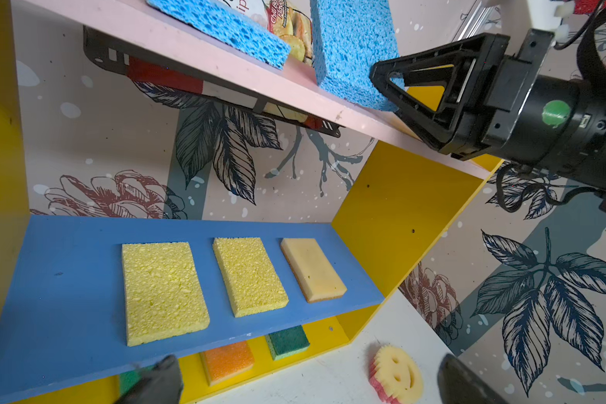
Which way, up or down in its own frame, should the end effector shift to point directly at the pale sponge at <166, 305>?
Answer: down
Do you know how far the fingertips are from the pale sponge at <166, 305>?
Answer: 24.5 centimetres
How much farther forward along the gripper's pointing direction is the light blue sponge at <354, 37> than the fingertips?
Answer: 19.3 centimetres
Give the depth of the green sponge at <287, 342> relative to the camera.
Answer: 46.2 centimetres
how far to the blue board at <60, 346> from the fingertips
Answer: 26.1 centimetres
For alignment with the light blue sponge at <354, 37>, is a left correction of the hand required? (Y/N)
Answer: N
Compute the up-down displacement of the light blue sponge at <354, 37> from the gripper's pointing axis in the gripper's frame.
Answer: up by 11.5 centimetres
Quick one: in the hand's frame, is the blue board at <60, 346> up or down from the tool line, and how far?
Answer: down by 11.0 centimetres
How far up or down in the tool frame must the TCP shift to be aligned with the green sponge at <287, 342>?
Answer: down by 30.5 centimetres
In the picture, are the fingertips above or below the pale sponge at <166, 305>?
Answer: below
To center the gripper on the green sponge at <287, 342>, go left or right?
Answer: left
